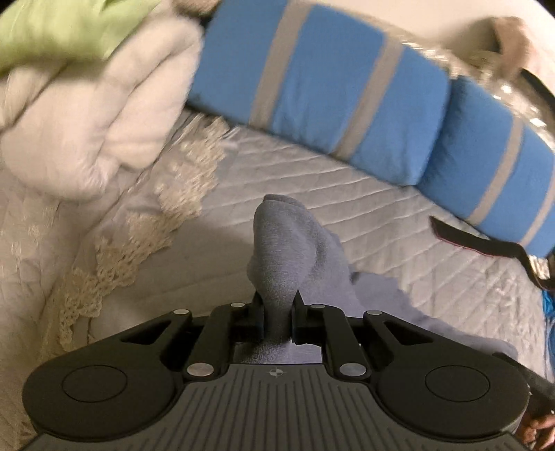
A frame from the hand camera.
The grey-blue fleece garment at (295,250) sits 12.9 cm from the camera.
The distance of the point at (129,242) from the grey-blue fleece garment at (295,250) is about 30.4 cm.
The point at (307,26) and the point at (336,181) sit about 33.7 cm from each other.
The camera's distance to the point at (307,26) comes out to 38.7 cm.
